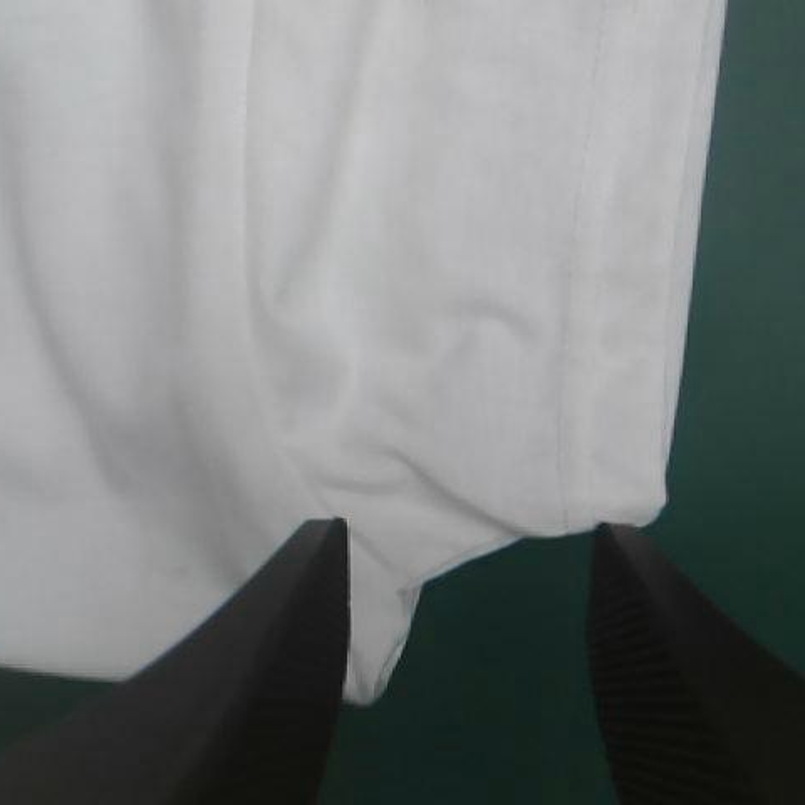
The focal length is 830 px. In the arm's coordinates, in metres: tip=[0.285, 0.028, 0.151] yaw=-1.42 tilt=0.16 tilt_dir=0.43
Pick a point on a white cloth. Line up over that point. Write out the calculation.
White cloth: at (277, 264)
Where the gripper would land: (479, 438)
Gap right in the image ≈ -0.047 m
Gap up in the image ≈ 0.038 m
Image right, in the arm's axes = (cos(yaw), sin(yaw)) = (cos(-1.42), sin(-1.42)) = (0.150, -0.989)
Image up, in the arm's axes = (-sin(yaw), cos(yaw)) = (0.989, 0.150)
Move = gap right * image right + gap up * image up = -0.047 * (0.150, -0.989) + 0.038 * (0.989, 0.150) = (0.031, 0.052) m
Goal = tip + move = (0.285, 0.028) + (0.031, 0.052) = (0.316, 0.080) m
Length of the move = sqrt(0.031^2 + 0.052^2) = 0.061 m
Already lined up (within 0.02 m)? 0.061 >= 0.02, so no
